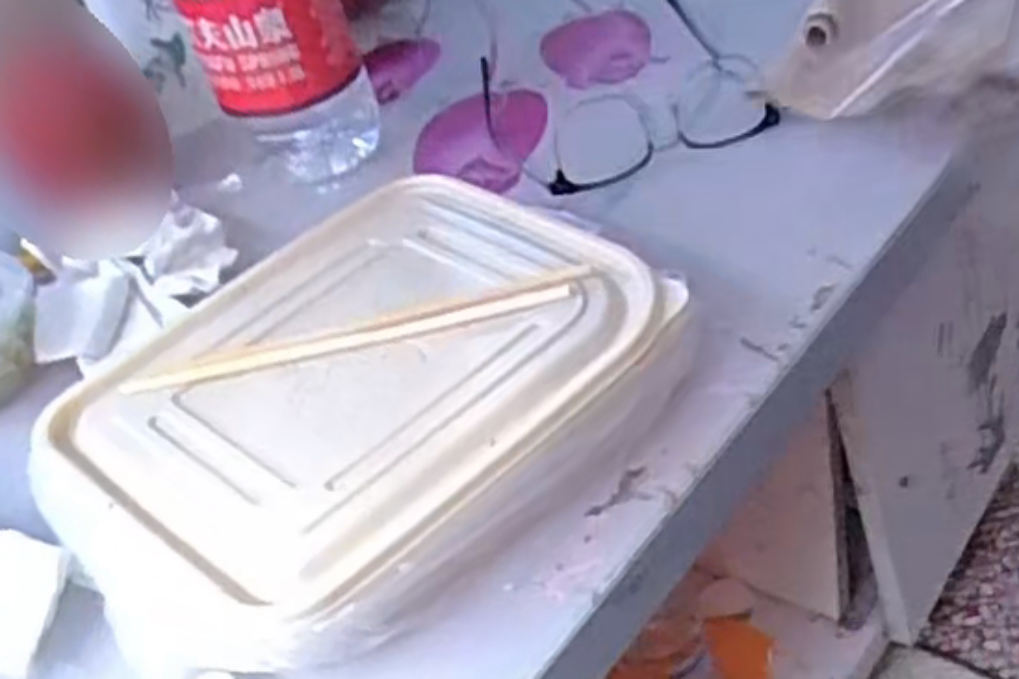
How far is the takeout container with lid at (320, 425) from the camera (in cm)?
46.8
